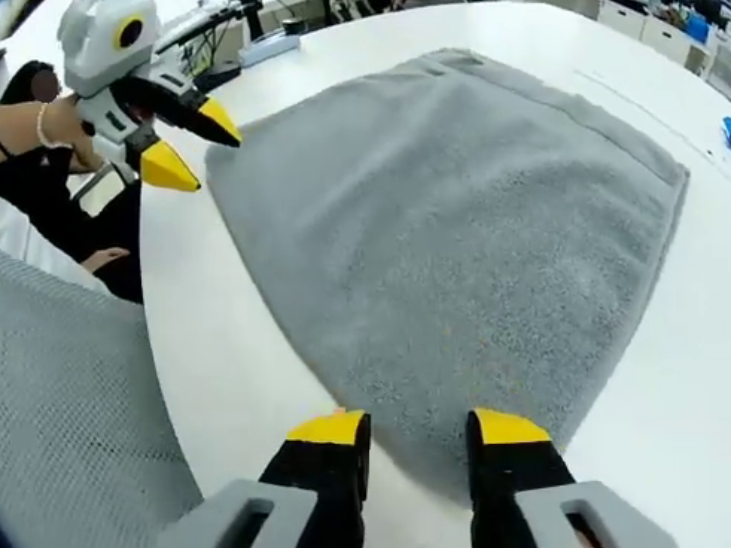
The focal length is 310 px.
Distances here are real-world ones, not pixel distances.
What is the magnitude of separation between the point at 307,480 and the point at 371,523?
0.076m

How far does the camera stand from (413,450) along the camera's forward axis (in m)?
0.126

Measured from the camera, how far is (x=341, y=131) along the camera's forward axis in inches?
9.98

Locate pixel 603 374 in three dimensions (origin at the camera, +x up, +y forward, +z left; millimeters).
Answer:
(-53, 122, -120)

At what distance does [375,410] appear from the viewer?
0.455 ft

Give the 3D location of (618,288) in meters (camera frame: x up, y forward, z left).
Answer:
(-0.009, 0.142, -0.147)

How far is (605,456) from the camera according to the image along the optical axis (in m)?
0.101

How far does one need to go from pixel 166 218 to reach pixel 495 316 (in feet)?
0.924

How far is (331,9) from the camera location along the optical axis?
162.8 cm

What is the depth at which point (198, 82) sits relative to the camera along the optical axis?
0.403 m

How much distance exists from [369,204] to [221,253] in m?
0.111

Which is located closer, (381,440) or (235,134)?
(381,440)

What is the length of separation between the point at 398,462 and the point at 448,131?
9.27 inches

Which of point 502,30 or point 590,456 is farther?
point 502,30

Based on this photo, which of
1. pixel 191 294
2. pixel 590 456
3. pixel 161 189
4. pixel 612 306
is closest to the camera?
pixel 590 456

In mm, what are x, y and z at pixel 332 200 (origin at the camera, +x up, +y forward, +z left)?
(50, 210, 23)

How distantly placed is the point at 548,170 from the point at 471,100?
118 millimetres

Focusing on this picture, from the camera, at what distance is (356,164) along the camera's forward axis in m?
0.225

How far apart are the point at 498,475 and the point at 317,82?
0.407m

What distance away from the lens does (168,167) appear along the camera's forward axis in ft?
0.575

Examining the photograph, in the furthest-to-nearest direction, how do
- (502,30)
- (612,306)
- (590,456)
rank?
1. (502,30)
2. (612,306)
3. (590,456)

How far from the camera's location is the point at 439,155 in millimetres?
217

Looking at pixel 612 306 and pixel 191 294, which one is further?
pixel 191 294
